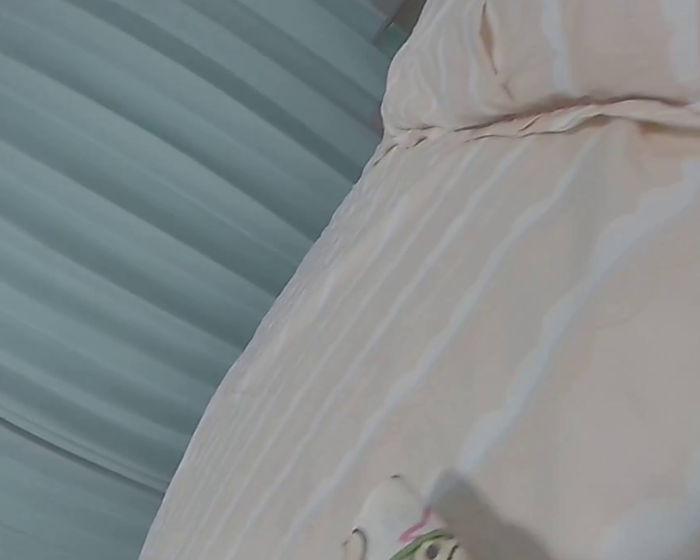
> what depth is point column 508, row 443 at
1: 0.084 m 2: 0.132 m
2
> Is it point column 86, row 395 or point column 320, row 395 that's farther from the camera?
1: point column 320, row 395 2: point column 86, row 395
2
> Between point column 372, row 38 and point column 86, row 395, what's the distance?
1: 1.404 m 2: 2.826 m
1
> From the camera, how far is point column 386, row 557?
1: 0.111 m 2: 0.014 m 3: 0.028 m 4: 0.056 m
1
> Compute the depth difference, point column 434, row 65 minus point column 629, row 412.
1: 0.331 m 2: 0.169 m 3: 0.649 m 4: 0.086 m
1
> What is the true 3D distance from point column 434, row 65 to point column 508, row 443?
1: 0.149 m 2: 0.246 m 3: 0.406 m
3
